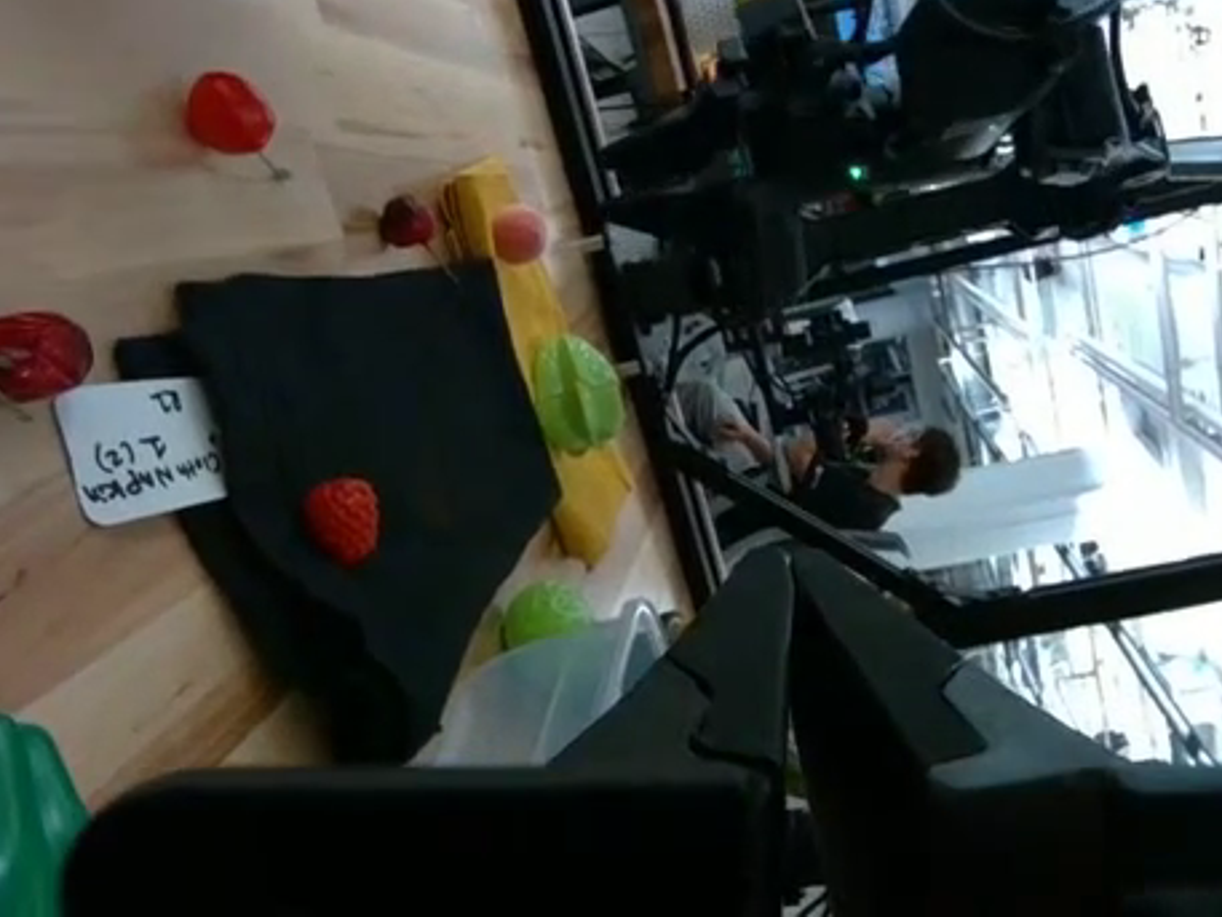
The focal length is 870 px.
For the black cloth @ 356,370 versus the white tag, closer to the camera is the white tag.
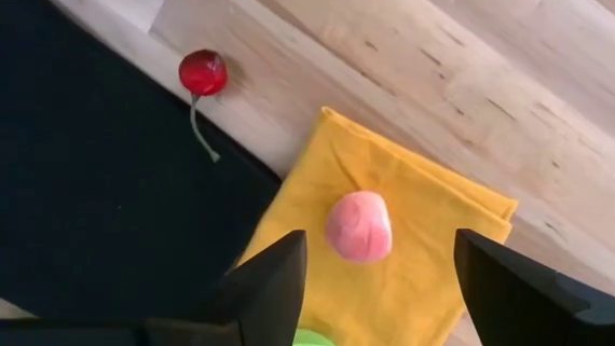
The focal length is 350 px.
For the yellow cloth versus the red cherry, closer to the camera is the red cherry.
